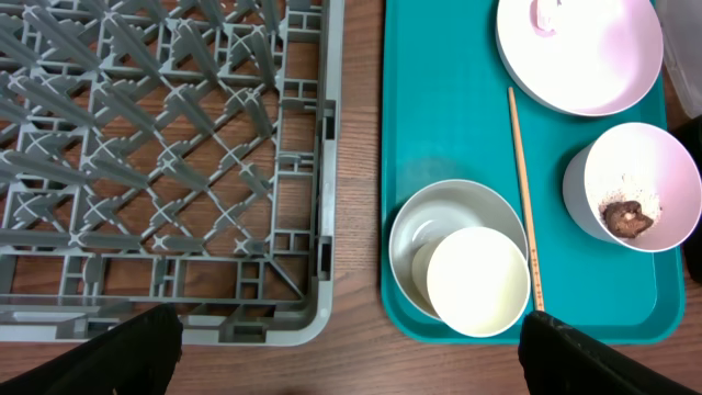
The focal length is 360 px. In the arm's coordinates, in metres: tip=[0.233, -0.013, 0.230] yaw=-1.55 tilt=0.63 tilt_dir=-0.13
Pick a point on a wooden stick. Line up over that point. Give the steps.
Wooden stick: pixel (538, 290)
Spot straight below the gripper: (326, 285)
Offset right in the image ≈ 0.208 m
Offset up in the image ≈ -0.012 m
Image right, in the arm's axes = (cos(yaw), sin(yaw)) = (cos(-1.55), sin(-1.55)) = (0.021, -1.000)
Image up, in the arm's axes = (-sin(yaw), cos(yaw)) = (1.000, 0.021)
Move = offset right × image right + offset up × image up = 0.208 × (0.021, -1.000) + (-0.012) × (1.000, 0.021) = (-0.008, -0.208) m
New position = tip + move = (0.233, -0.013) + (-0.008, -0.208) = (0.225, -0.221) m
Length of the move = √((-0.008)² + (-0.208)²) = 0.208 m
Lined up before moving (within 0.02 m)? 0.208 ≥ 0.02, so no
